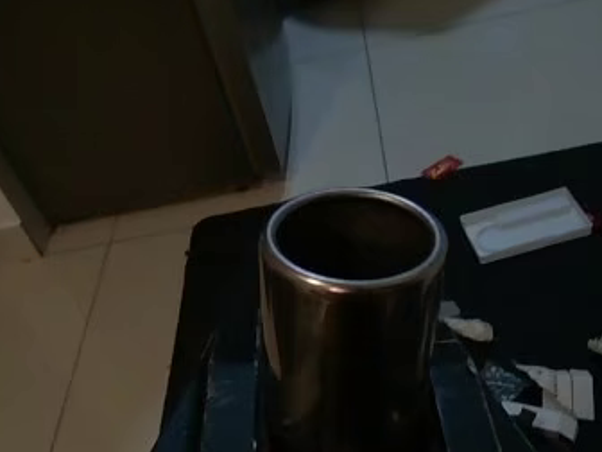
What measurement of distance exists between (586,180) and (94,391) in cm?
72.0

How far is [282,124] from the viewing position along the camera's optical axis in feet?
3.960

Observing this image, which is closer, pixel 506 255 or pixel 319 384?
pixel 319 384

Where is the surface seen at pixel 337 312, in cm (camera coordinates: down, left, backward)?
(0.8, -0.3, -6.7)

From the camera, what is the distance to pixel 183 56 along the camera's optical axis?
1020mm

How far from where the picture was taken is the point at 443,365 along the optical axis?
8.5 cm

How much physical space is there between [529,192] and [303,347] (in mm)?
990

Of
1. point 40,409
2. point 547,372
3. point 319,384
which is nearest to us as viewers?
point 319,384

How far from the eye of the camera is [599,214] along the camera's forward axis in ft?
3.097

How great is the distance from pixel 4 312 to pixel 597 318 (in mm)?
841

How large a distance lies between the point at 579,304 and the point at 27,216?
84.5cm

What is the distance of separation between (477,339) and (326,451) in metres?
0.797

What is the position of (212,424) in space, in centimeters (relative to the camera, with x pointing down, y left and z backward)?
(2.0, 0.9, -7.3)

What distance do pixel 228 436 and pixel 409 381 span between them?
0.019m

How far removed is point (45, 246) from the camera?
1203 millimetres

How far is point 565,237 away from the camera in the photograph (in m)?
0.923

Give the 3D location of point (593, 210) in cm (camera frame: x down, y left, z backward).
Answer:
(-2.0, -37.9, -95.1)

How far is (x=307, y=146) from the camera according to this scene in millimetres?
1227

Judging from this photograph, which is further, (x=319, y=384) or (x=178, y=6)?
(x=178, y=6)

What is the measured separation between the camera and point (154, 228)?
3.837ft

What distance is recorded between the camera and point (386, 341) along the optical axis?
0.227 ft

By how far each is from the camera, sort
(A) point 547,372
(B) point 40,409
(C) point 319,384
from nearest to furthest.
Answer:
(C) point 319,384
(A) point 547,372
(B) point 40,409
